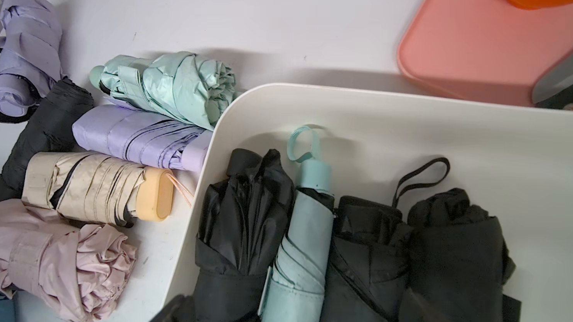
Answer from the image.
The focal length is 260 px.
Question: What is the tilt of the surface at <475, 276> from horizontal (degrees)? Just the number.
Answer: 8

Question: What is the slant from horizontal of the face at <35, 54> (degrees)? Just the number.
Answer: 74

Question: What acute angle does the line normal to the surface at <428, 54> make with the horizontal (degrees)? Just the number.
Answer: 87

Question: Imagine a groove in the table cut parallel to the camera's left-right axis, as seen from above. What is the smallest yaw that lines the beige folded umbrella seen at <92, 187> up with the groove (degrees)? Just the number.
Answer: 7

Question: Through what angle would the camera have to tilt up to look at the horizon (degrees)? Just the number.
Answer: 67

